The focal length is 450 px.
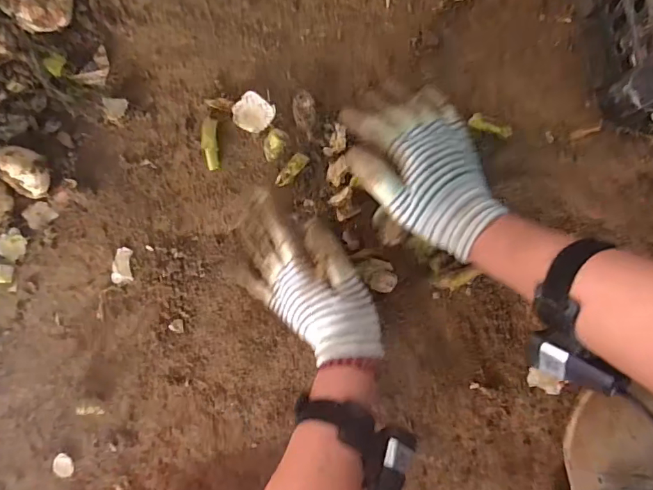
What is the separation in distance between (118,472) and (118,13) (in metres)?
0.477

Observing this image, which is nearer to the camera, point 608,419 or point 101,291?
point 608,419

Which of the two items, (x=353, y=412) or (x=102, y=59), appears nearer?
(x=353, y=412)

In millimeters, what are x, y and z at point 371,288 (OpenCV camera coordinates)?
(45, 43, 445)

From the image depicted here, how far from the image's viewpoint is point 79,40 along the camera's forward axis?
472mm

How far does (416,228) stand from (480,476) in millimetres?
275

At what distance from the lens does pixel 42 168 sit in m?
0.459

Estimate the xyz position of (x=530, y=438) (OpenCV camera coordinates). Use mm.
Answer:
(206, 195, 449)

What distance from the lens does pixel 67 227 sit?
19.20 inches

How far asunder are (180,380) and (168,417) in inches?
1.66

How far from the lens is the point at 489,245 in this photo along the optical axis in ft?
1.149

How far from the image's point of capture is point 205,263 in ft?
1.553

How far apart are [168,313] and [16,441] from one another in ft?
0.731

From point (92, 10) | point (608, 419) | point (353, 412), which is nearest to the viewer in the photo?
point (353, 412)

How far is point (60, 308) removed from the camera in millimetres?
492

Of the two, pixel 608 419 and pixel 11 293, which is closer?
pixel 608 419

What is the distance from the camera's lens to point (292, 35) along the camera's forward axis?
0.442 meters

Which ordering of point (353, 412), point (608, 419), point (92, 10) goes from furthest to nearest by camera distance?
point (92, 10) > point (608, 419) > point (353, 412)

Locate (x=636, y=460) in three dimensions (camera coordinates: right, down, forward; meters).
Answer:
(0.276, 0.192, 0.392)

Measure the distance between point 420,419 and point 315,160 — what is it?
28.5 cm

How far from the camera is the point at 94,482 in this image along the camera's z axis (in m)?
0.504

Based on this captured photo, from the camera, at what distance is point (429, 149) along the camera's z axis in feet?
1.257

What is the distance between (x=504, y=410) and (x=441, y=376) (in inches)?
2.76
